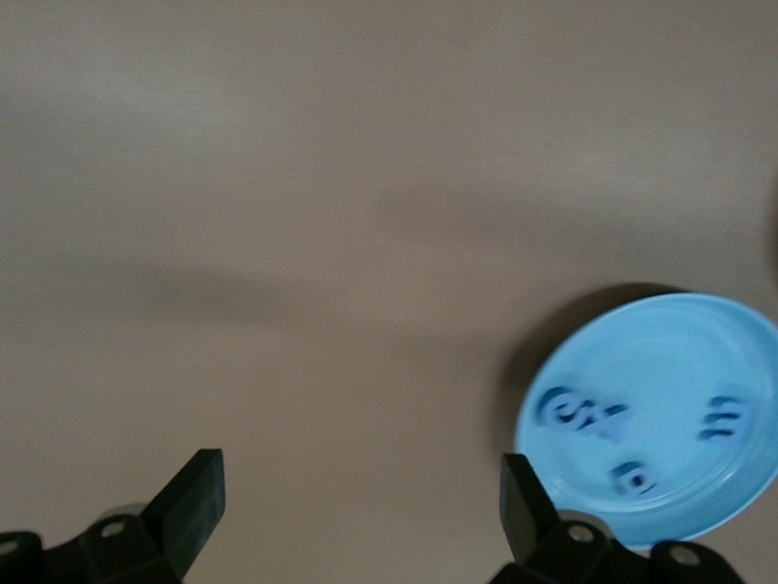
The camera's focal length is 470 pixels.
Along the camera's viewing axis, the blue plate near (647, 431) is 0.35 meters out.
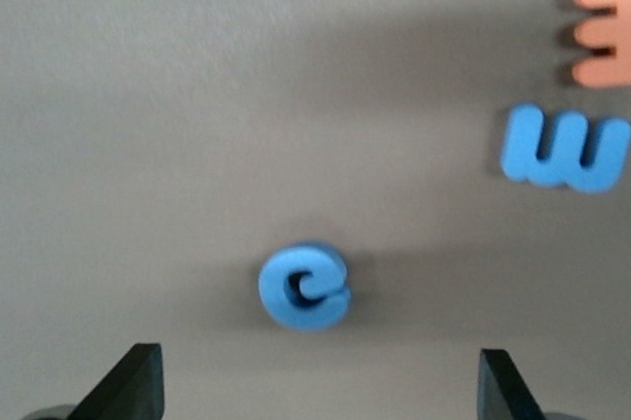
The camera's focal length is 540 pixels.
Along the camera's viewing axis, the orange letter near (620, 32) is 0.16 meters out.
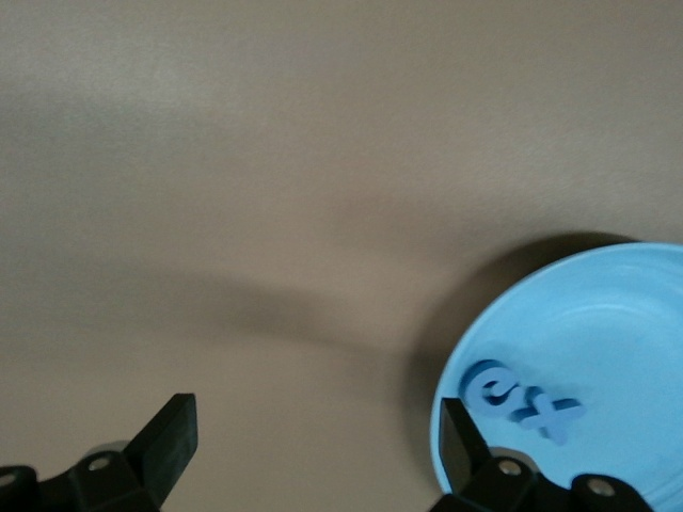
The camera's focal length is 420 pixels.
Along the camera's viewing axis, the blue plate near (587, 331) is 0.23 meters out.
